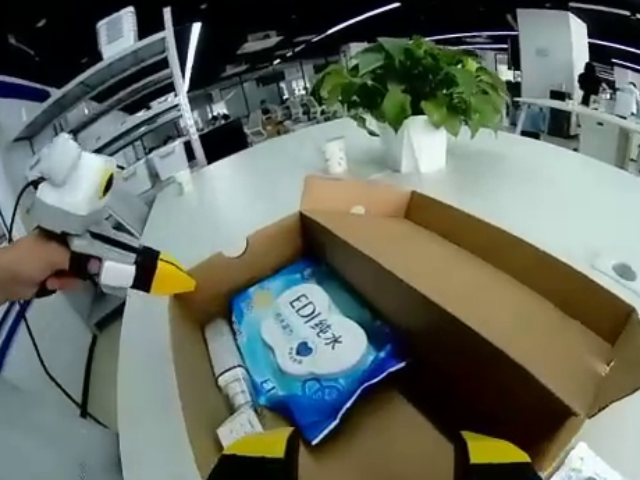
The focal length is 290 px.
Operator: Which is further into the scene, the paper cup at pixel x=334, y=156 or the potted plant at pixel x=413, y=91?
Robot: The paper cup
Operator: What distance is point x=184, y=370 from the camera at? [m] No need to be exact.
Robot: 0.17 m
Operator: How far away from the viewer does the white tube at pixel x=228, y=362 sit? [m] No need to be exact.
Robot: 0.23 m
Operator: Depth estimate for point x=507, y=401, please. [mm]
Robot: 111 mm
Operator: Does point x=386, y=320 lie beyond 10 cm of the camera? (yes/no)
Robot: Yes
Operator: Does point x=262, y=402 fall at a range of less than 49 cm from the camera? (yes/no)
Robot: Yes
